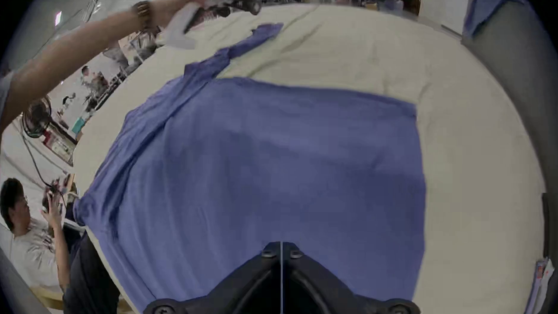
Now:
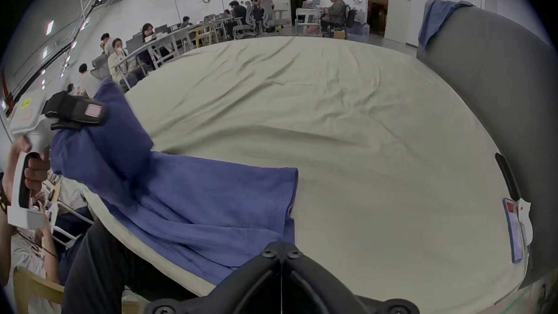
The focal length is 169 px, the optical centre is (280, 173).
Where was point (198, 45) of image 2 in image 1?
[218, 16]
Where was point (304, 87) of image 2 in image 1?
[327, 67]
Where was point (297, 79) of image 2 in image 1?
[318, 54]
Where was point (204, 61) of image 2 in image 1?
[210, 34]
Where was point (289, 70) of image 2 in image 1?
[308, 41]
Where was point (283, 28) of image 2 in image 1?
out of view
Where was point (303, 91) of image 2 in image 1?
[325, 73]
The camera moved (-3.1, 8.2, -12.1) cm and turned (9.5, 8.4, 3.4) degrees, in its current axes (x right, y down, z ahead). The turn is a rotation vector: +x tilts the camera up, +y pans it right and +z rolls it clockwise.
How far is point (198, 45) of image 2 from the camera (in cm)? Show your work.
Same point in image 1: (218, 16)
Lens distortion: too large to triangulate
Estimated depth ≈ 382.5 cm
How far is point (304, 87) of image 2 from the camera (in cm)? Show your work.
Same point in image 1: (327, 67)
Lens distortion: too large to triangulate
Estimated depth ≈ 40.9 cm
